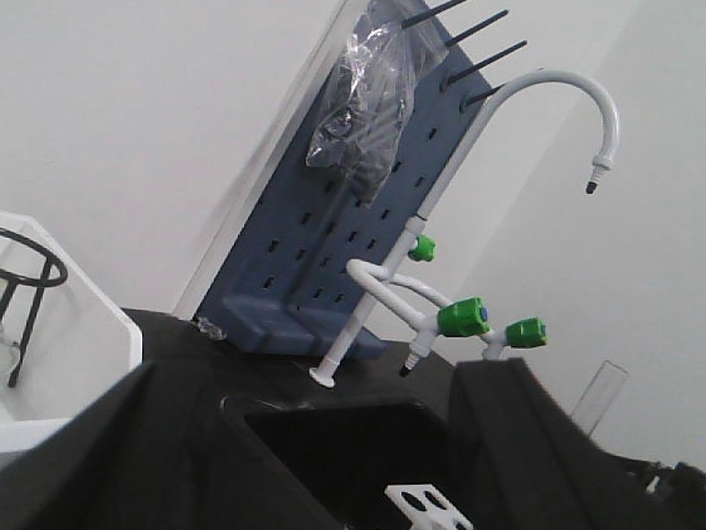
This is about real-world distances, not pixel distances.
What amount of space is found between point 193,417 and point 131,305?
0.724 meters

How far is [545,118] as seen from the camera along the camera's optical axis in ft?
4.533

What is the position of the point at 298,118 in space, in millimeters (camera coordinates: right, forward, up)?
(-70, 791, 189)

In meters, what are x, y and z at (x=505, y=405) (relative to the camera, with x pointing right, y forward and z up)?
(0.024, 0.101, -0.022)

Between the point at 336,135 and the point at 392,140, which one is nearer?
the point at 336,135

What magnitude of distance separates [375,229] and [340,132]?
31.4 cm

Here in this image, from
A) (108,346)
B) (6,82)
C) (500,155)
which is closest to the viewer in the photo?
(108,346)

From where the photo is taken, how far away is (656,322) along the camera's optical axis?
4.271ft

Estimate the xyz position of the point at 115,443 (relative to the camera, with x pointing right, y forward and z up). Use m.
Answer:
(-0.033, 0.087, -0.025)

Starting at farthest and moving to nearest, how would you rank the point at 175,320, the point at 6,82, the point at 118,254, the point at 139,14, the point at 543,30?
the point at 543,30 > the point at 175,320 > the point at 118,254 > the point at 139,14 > the point at 6,82

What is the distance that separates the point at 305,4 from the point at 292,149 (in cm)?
17.8

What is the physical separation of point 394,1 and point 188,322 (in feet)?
1.649

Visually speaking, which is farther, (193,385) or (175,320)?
(175,320)

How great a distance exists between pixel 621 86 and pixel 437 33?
70.7cm

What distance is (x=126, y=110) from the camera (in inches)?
24.73

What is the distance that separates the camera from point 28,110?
0.555 m

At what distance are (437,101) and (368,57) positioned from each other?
235 millimetres

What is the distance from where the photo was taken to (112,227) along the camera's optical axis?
69.2cm

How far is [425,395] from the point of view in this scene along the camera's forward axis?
1.134 m

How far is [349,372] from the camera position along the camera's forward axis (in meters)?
1.022

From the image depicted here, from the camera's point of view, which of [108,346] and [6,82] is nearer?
[108,346]

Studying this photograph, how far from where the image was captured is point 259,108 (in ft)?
2.499

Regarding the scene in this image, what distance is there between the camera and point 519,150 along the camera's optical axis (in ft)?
4.502
